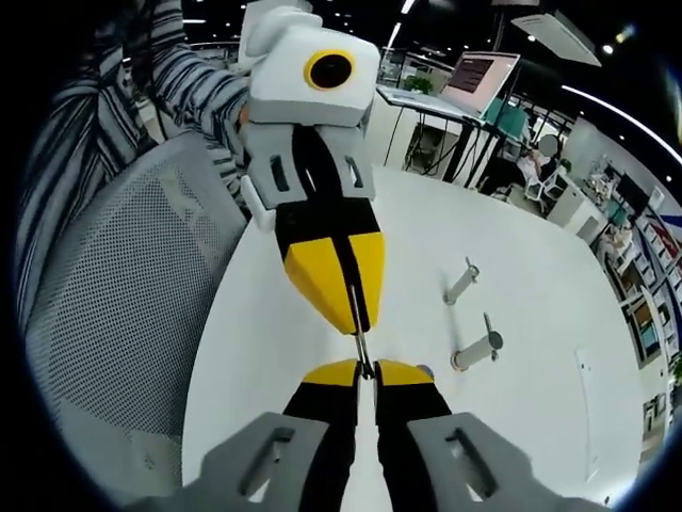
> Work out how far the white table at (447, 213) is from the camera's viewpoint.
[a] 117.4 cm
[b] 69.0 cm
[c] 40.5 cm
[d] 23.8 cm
[c]
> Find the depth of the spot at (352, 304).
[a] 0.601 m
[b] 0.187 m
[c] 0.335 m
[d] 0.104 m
[d]
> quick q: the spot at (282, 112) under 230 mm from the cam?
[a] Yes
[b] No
[a]
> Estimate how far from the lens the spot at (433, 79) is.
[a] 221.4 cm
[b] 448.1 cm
[a]
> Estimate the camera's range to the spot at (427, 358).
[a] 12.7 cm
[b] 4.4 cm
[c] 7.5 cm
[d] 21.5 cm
[d]
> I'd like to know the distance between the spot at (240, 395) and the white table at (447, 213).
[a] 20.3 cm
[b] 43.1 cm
[b]
